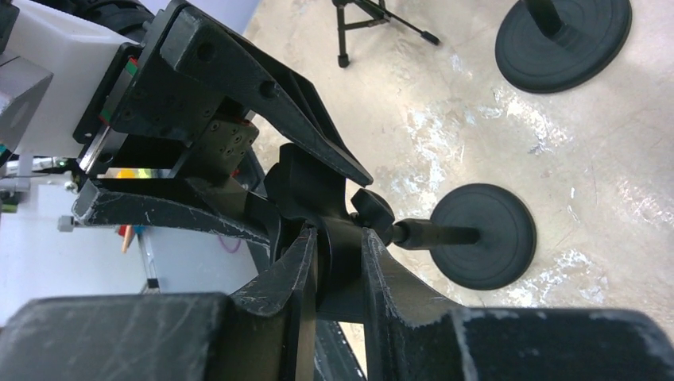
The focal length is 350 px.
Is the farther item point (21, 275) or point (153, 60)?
point (21, 275)

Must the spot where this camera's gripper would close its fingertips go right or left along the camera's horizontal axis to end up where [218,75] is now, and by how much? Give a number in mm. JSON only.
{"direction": "left", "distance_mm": 49}

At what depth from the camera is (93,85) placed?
0.441 ft

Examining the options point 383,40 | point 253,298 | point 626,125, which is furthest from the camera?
point 383,40

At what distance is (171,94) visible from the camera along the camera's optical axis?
15.1cm

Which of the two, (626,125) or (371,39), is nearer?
(626,125)

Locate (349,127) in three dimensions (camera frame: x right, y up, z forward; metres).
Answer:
(0.009, 0.099, 0.505)

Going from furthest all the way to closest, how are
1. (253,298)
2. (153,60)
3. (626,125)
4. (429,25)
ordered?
1. (429,25)
2. (626,125)
3. (153,60)
4. (253,298)

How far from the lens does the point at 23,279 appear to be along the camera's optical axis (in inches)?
82.92

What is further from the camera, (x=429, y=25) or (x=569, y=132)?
(x=429, y=25)

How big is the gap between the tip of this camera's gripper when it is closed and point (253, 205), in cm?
7.4

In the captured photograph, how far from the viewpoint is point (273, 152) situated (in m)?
0.627

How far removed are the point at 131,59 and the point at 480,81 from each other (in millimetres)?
343

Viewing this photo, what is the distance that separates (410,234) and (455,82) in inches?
8.96

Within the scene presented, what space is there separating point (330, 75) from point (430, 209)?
0.278 meters

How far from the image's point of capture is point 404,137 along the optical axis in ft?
1.437

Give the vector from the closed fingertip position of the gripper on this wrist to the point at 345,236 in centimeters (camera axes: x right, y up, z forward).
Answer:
(0.3, 0.7, 0.7)

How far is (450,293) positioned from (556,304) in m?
0.102

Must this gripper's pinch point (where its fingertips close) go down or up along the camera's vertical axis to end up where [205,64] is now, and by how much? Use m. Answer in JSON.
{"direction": "up", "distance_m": 0.077}

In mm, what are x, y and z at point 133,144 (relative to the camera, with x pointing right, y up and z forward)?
(-101, 24, 166)

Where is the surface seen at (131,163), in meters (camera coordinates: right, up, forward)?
(-0.107, 0.016, 0.172)

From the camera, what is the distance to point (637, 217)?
0.276 meters

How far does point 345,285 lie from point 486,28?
358 millimetres

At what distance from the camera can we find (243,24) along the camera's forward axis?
782mm

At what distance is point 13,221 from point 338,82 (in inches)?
111.63

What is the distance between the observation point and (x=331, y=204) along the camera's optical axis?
0.595ft

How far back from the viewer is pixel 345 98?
1.692ft
